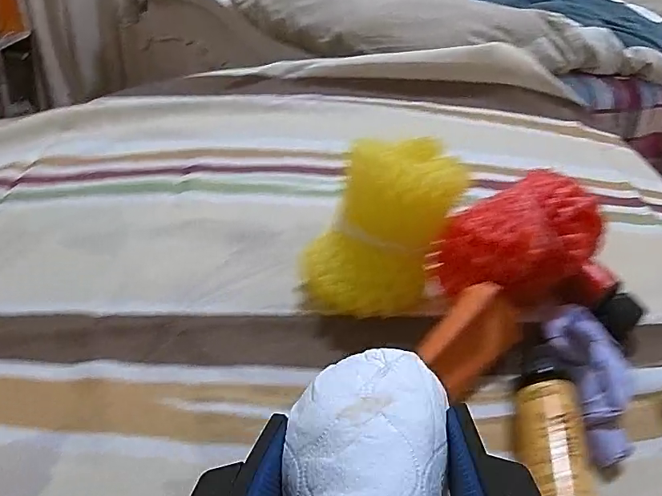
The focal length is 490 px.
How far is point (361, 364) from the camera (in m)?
0.11
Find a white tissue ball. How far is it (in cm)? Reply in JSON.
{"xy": [362, 468], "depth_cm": 9.5}
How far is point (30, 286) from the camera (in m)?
0.20
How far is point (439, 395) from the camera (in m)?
0.11
